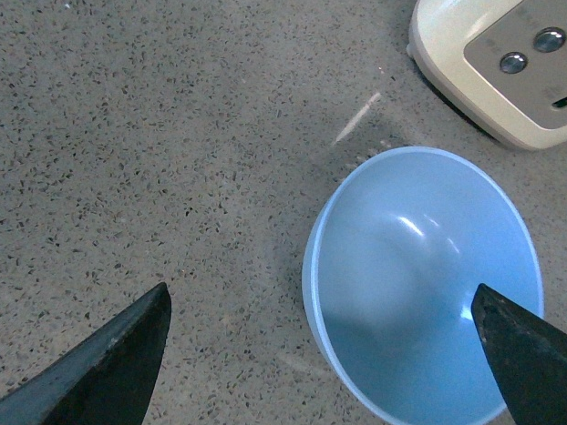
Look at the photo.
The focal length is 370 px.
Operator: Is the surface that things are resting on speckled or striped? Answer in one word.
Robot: Speckled
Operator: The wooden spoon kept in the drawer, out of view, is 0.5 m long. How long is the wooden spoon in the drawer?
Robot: The wooden spoon in the drawer is 0.5 m long.
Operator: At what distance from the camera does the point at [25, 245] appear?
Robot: 6.5 inches
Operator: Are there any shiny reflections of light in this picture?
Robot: Yes, there are bright highlights inside the bowl and a pale streak of light on the surface.
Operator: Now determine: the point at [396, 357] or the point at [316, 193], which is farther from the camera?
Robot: the point at [316, 193]
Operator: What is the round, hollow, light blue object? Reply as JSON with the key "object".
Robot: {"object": "bowl"}
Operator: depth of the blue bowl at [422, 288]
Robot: 8.4 inches
